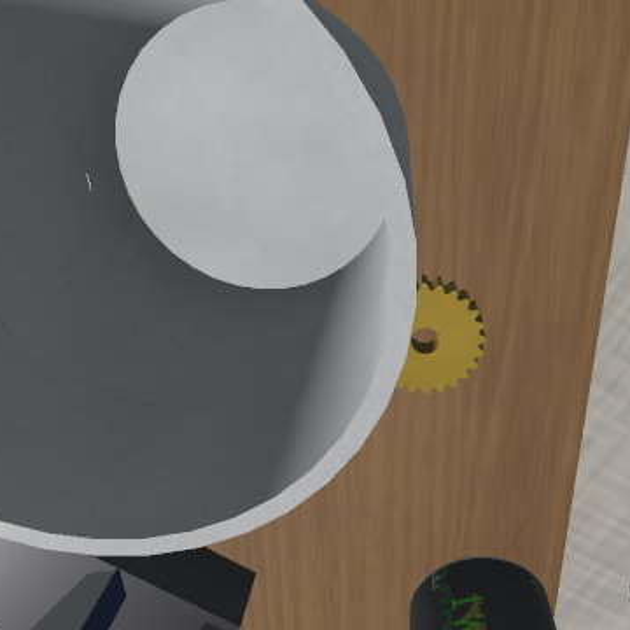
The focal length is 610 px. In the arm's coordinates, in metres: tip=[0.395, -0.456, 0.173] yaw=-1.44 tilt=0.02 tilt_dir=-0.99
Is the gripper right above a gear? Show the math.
Gear: at (450, 338)
Going straight down, the gripper lands at: (385, 393)
Gap right in the picture ≈ 0.020 m
Gap up in the picture ≈ 0.023 m
Picture right, in the arm's axes = (cos(yaw), sin(yaw)) = (cos(-1.44), sin(-1.44)) = (0.130, -0.991)
Picture up, in the arm's axes = (-sin(yaw), cos(yaw)) = (0.991, 0.130)
Move = gap right × picture right + gap up × picture up = 0.020 × (0.130, -0.991) + 0.023 × (0.991, 0.130) = (0.025, -0.017) m
Target = tip + move = (0.395, -0.456) + (0.025, -0.017) = (0.420, -0.473) m
Distance to move = √(0.025² + (-0.017)²) = 0.030 m
Lined up (within 0.02 m)? 0.030 ≥ 0.02, so no
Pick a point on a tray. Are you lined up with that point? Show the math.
Tray: at (27, 581)
Going straight down, the gripper lands at: (385, 393)
Gap right in the picture ≈ -0.137 m
Gap up in the picture ≈ -0.074 m
Picture right, in the arm's axes = (cos(yaw), sin(yaw)) = (cos(-1.44), sin(-1.44)) = (0.130, -0.991)
Picture up, in the arm's axes = (-sin(yaw), cos(yaw)) = (0.991, 0.130)
Move = gap right × picture right + gap up × picture up = -0.137 × (0.130, -0.991) + (-0.074) × (0.991, 0.130) = (-0.091, 0.126) m
Target = tip + move = (0.395, -0.456) + (-0.091, 0.126) = (0.304, -0.330) m
Distance to move = √((-0.091)² + 0.126²) = 0.155 m
Lined up (within 0.02 m)? 0.155 ≥ 0.02, so no
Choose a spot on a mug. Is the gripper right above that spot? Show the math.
Mug: at (119, 261)
Going straight down, the gripper lands at: (385, 393)
Gap right in the picture ≈ -0.065 m
Gap up in the picture ≈ 0.056 m
Picture right, in the arm's axes = (cos(yaw), sin(yaw)) = (cos(-1.44), sin(-1.44)) = (0.130, -0.991)
Picture up, in the arm's axes = (-sin(yaw), cos(yaw)) = (0.991, 0.130)
Move = gap right × picture right + gap up × picture up = -0.065 × (0.130, -0.991) + 0.056 × (0.991, 0.130) = (0.047, 0.072) m
Target = tip + move = (0.395, -0.456) + (0.047, 0.072) = (0.442, -0.384) m
Distance to move = √(0.047² + 0.072²) = 0.086 m
Lined up (within 0.02 m)? 0.086 ≥ 0.02, so no
